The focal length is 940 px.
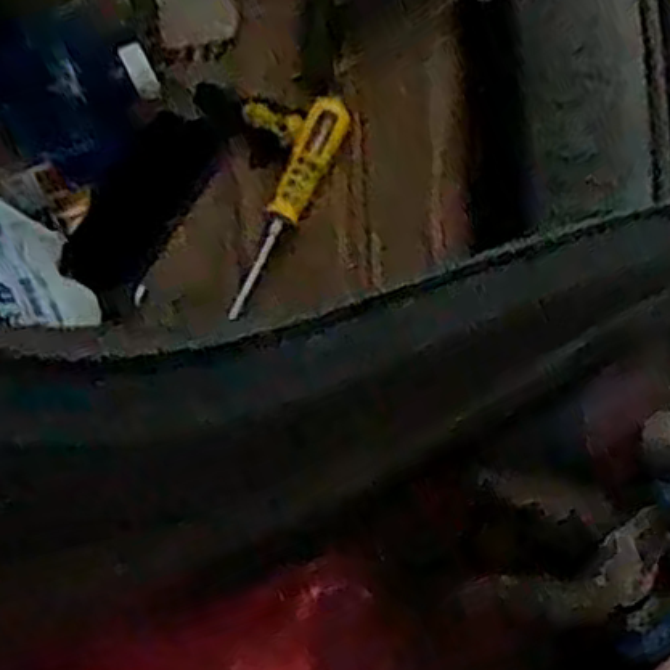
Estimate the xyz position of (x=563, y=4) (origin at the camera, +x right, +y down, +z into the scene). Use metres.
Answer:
(0.151, -0.207, 0.651)

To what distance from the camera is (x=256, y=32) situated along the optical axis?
81.5 cm

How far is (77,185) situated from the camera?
78.2 cm

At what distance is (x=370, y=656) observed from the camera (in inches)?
7.17

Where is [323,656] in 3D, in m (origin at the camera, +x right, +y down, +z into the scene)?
(-0.002, 0.063, 0.177)

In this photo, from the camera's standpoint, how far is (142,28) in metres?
0.852

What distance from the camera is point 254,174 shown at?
82.5cm

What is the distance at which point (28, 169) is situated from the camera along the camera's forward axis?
75.6cm

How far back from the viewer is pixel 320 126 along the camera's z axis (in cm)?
73.9

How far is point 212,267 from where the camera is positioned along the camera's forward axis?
2.649 feet

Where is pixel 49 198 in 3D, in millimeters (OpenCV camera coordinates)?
(-214, -96, 776)

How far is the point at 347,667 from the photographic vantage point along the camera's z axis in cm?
17.9
